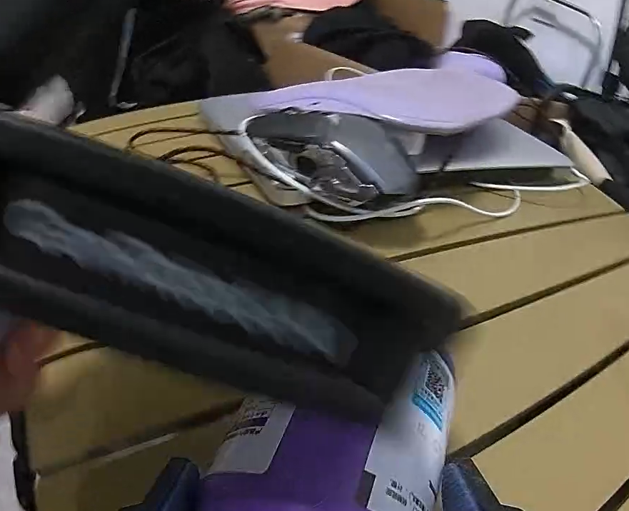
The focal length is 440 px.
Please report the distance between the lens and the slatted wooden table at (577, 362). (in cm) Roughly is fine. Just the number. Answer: 20
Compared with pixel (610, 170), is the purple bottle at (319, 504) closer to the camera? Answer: yes
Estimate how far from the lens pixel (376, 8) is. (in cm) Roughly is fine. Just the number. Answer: 132
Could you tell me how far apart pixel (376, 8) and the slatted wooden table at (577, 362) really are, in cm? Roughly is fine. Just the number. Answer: 144
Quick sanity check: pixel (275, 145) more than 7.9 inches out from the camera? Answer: yes
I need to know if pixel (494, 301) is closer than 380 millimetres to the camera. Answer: yes
